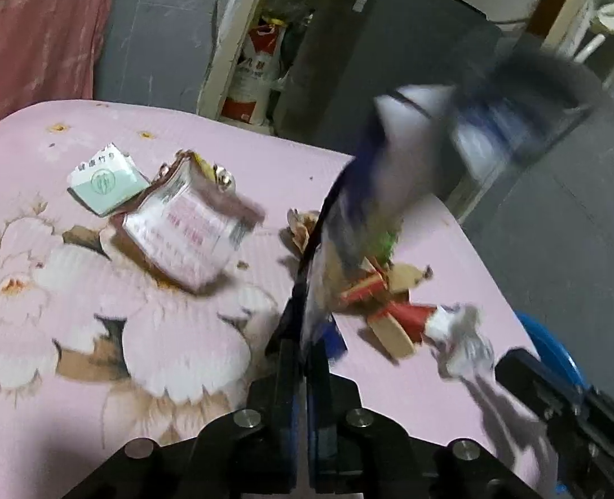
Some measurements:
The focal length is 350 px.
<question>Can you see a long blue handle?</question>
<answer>No</answer>
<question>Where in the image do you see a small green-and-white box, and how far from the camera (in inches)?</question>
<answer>(x=106, y=177), 7 inches</answer>
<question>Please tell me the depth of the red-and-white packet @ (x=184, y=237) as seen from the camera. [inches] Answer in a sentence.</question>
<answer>The camera is 6 inches from the red-and-white packet @ (x=184, y=237).</answer>
